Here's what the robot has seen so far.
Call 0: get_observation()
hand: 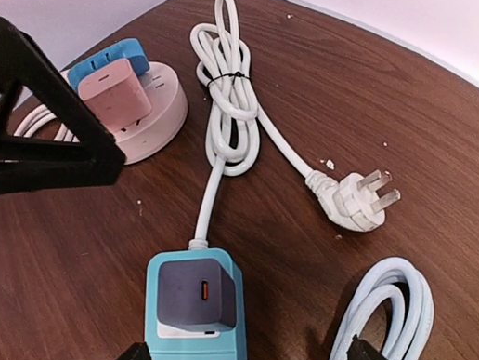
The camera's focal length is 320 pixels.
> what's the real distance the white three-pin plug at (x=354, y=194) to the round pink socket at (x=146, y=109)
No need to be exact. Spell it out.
sixteen centimetres
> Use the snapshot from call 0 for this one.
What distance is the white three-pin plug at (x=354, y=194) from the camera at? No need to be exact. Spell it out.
seventeen centimetres
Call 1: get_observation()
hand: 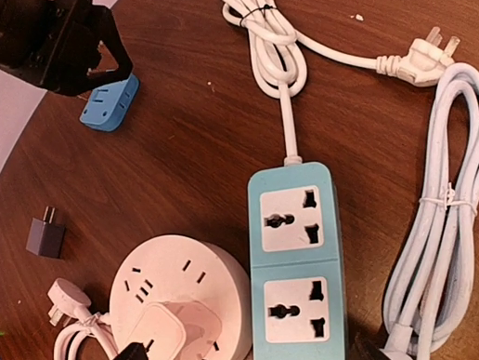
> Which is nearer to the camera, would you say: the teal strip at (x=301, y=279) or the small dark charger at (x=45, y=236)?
the teal strip
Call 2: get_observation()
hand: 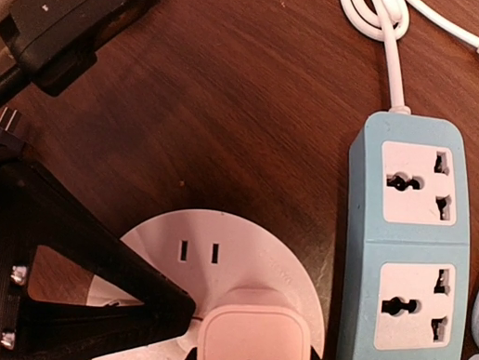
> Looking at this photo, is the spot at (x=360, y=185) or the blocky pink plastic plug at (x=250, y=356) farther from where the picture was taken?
the spot at (x=360, y=185)
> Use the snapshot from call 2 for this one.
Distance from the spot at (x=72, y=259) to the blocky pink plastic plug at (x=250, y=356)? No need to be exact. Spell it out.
five centimetres
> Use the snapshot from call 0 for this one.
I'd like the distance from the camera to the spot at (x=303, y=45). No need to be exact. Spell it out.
thirty centimetres
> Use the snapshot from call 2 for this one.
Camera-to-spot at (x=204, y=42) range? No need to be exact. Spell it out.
eighteen centimetres
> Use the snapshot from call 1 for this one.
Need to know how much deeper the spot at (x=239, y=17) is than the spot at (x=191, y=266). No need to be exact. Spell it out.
eight centimetres
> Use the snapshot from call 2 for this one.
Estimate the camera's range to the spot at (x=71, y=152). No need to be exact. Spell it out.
eighteen centimetres
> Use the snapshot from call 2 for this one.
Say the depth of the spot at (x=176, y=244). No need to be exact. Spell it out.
twelve centimetres
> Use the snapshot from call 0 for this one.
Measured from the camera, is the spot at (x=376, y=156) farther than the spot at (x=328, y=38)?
no
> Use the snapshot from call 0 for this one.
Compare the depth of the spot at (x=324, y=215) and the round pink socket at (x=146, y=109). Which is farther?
the round pink socket at (x=146, y=109)
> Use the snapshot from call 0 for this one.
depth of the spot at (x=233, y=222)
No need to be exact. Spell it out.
twenty-one centimetres
